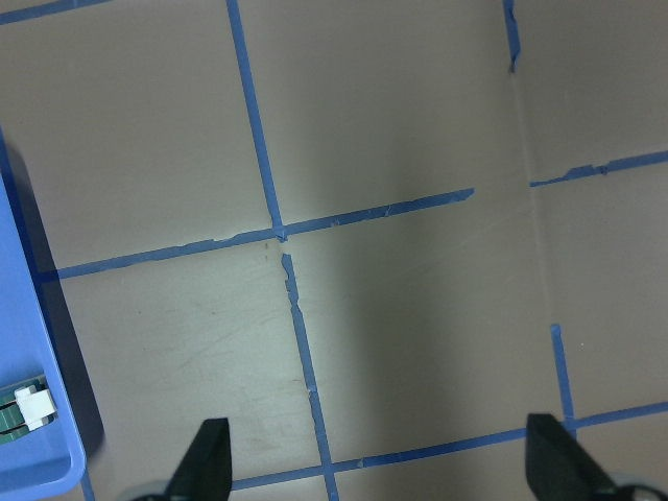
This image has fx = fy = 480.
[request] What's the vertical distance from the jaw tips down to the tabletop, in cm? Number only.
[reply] 30.2
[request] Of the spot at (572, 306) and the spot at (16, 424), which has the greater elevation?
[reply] spot at (16, 424)
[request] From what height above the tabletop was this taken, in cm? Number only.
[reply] 45.5
